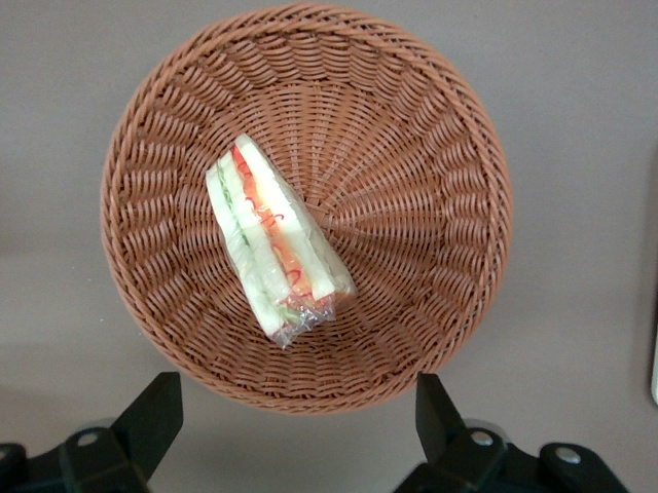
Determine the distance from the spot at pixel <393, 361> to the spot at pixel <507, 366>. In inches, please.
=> 4.7 in
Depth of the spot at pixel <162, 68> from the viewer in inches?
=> 10.3 in or so.
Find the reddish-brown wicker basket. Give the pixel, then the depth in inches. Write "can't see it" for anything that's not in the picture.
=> <433, 204>, 12.5 in
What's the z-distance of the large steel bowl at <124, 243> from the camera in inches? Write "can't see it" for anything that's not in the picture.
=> can't see it
